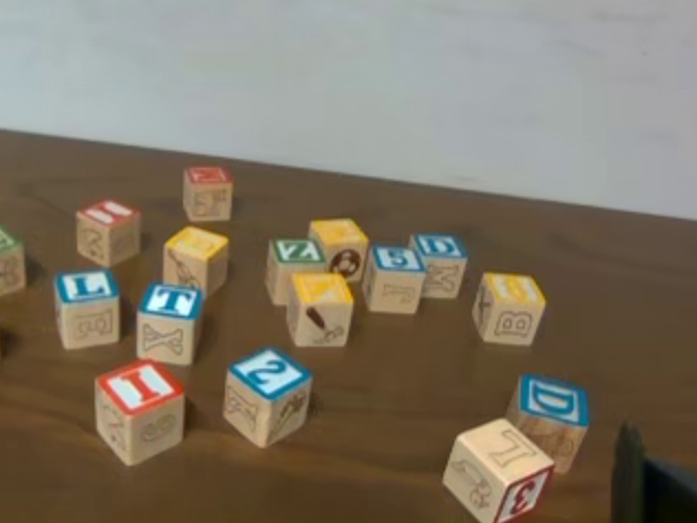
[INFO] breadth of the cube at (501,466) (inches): 1.7
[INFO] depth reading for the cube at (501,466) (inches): 11.7
